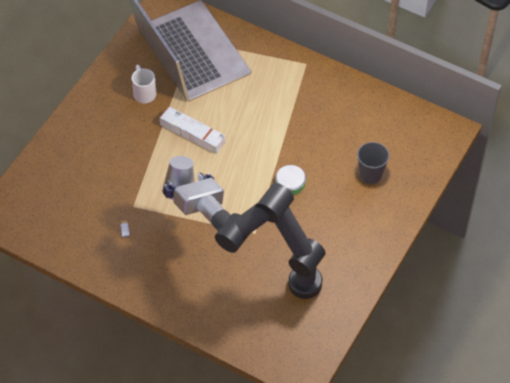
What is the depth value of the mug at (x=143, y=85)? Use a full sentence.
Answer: The z-distance from the camera to the mug at (x=143, y=85) is 4.35 m.
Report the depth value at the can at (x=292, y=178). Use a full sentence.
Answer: The can at (x=292, y=178) appears at a camera distance of 4.13 m.
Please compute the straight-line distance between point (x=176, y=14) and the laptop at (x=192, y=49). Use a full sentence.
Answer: Point (x=176, y=14) and the laptop at (x=192, y=49) sit about 0.14 m from each other.
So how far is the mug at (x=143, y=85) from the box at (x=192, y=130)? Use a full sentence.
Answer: The real-world distance between the mug at (x=143, y=85) and the box at (x=192, y=130) is approximately 0.24 m.
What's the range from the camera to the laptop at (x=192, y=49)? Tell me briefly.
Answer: The camera depth at the laptop at (x=192, y=49) is 4.42 m.
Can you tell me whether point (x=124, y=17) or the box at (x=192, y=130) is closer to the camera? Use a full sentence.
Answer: For point (x=124, y=17) versus the box at (x=192, y=130), closer to the camera is the box at (x=192, y=130).
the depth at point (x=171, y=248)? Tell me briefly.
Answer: Point (x=171, y=248) appears at a camera distance of 4.04 m.
